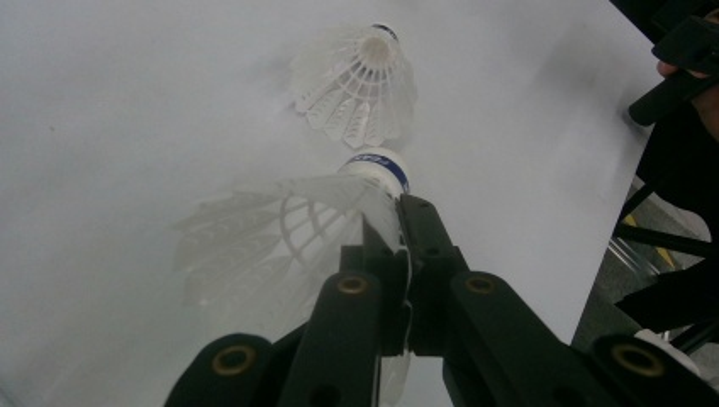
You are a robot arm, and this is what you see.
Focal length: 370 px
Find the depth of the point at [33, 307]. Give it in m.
0.128 m
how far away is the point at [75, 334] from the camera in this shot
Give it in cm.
13.0 cm
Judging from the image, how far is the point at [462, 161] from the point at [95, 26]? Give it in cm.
20.8 cm
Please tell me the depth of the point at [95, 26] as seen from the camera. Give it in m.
0.175 m
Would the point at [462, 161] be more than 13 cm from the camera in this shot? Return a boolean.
true
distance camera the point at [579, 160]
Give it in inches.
11.0 in
